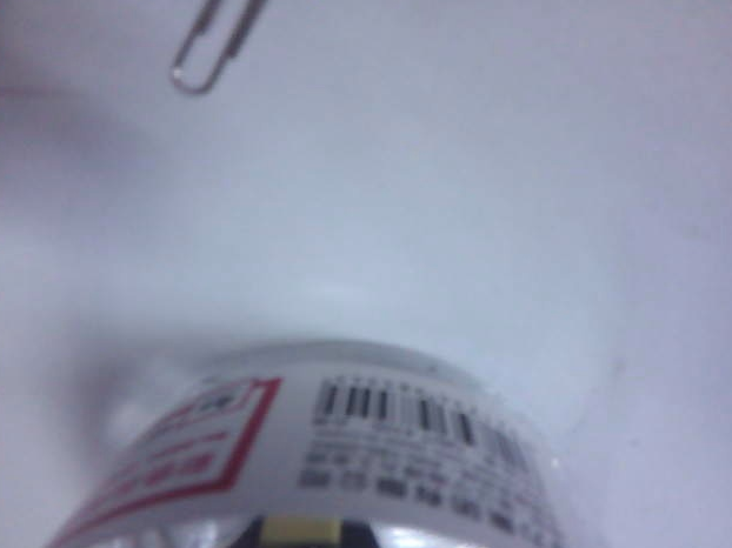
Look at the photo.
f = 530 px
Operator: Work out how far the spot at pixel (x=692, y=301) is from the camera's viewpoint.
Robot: 9.2 centimeters
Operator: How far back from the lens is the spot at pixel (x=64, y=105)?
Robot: 8.8 centimeters
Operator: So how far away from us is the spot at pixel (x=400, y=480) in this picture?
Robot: 7.1 centimeters
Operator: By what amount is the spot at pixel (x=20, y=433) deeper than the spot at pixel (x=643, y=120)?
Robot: 2.2 centimeters
